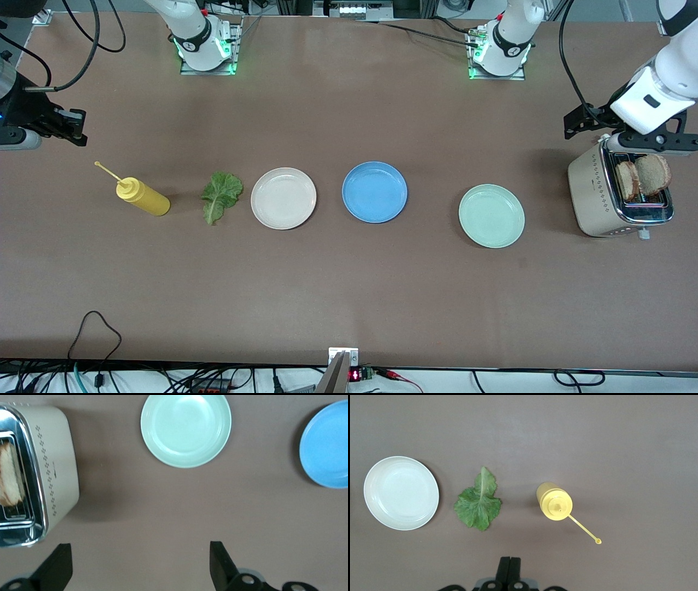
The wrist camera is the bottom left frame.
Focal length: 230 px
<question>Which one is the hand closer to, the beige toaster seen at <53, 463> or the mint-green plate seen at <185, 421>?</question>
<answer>the beige toaster</answer>
